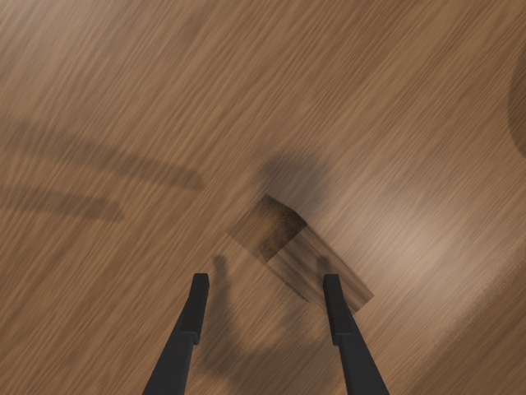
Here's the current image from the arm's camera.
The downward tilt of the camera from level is 64 degrees.
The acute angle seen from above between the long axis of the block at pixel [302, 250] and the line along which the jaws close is 49 degrees.
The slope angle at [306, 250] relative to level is 0 degrees.
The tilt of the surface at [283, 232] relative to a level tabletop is 90 degrees.
